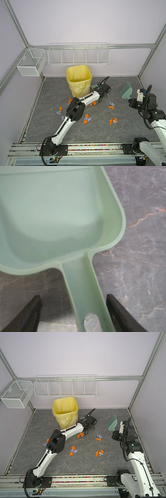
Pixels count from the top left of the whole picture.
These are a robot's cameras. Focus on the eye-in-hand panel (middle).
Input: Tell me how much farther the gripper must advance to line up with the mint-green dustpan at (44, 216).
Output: About 57 mm.
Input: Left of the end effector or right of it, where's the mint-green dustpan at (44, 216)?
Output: Left.
